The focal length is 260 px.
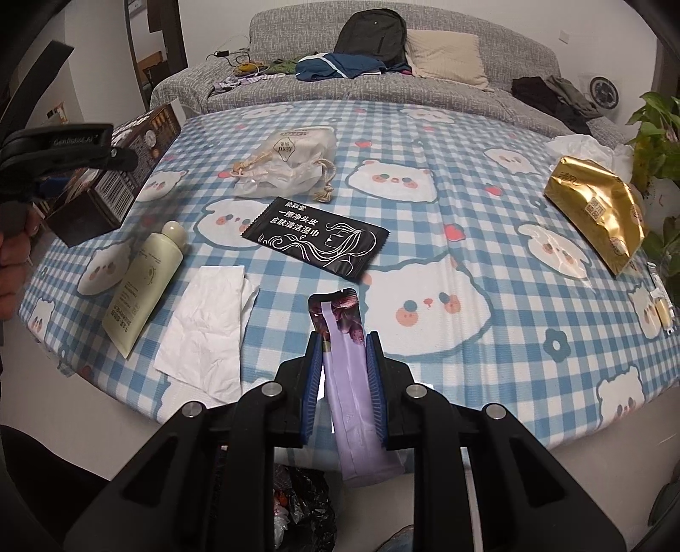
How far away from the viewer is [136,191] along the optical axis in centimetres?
15.7

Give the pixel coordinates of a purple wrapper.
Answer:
(355, 382)

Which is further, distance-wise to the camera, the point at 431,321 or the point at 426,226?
the point at 426,226

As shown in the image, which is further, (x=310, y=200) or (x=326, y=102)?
(x=326, y=102)

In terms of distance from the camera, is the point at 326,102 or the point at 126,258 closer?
the point at 126,258

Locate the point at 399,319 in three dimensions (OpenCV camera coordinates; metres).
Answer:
(0.036, 0.029, 0.174)

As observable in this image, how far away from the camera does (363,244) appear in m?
0.210

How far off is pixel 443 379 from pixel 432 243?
117 millimetres

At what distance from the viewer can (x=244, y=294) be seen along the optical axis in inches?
6.99

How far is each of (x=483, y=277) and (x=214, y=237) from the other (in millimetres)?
241

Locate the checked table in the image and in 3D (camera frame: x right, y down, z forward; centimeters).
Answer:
(467, 178), at (14.9, -12.1, 28.3)

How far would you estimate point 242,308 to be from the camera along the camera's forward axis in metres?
0.173

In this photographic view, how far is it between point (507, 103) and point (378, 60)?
620 millimetres

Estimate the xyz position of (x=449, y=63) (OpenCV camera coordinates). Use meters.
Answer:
(0.506, -1.046, 0.893)

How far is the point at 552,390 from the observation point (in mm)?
134

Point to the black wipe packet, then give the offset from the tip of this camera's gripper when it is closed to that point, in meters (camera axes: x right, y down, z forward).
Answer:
(316,244), offset (-0.025, -0.063, 0.082)

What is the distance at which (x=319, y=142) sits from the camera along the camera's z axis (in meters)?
0.250

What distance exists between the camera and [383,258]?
206 mm

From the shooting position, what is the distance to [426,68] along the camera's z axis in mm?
921

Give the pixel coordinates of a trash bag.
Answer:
[301, 492]

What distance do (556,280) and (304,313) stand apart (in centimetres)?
23.1
